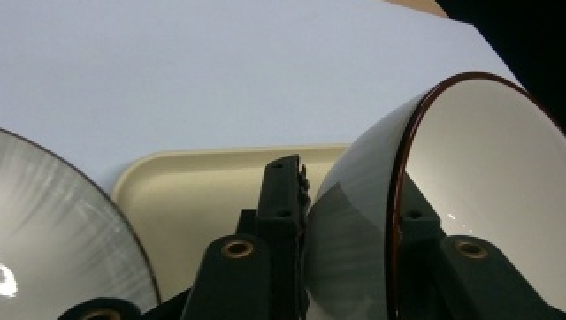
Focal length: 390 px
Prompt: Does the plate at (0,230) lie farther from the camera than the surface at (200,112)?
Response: no

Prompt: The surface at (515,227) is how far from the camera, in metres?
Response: about 0.166 metres

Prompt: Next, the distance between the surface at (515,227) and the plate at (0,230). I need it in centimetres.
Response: about 21.3 centimetres

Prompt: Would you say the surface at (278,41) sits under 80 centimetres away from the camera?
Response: yes

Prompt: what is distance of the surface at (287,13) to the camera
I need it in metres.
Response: about 0.370 metres

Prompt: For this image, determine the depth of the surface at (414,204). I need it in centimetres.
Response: about 8.6 centimetres

